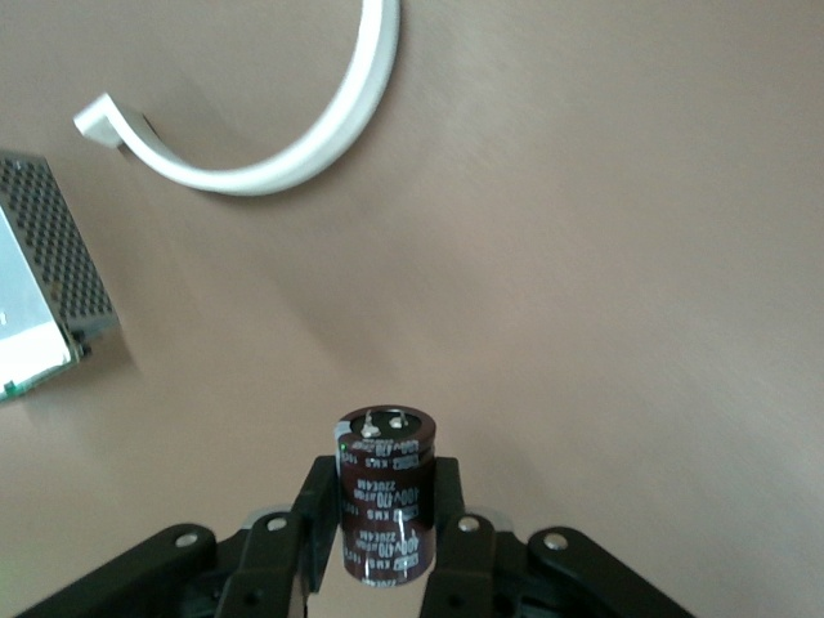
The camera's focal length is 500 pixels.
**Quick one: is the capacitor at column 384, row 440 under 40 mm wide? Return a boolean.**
true

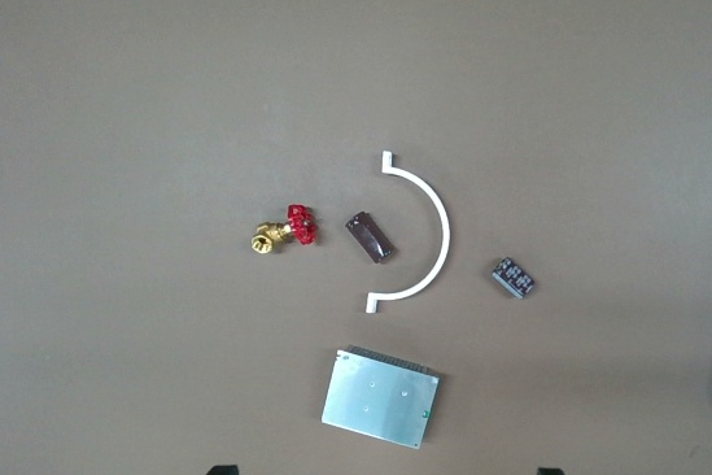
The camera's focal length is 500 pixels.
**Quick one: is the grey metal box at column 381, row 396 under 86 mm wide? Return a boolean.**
false

